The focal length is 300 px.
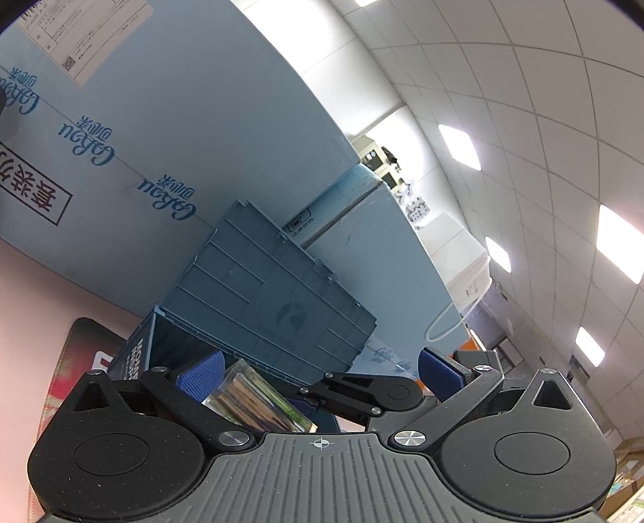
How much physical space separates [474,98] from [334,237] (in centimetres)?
292.1

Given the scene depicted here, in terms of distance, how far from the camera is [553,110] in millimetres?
1407

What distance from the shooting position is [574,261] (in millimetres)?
2377

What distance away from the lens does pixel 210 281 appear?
0.667 feet

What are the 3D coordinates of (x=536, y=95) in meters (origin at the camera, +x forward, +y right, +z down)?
(1.453, 1.541, -1.315)

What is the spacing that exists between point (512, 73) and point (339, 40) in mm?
2390

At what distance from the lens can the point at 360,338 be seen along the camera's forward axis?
12.33 inches

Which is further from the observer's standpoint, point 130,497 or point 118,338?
point 118,338

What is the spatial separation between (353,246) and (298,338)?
100 mm

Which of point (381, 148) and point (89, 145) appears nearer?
point (89, 145)

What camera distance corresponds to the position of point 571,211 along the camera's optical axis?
1988mm

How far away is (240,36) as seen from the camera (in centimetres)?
15.1

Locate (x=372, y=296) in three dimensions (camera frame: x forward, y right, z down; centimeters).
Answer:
(34.3, 5.7, 2.1)

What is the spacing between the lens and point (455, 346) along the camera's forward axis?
21.75 inches

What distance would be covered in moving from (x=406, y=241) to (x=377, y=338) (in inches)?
6.28

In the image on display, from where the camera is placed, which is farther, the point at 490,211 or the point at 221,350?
the point at 490,211

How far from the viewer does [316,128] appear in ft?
0.722

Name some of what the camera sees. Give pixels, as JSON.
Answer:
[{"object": "clear case", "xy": [257, 398]}]
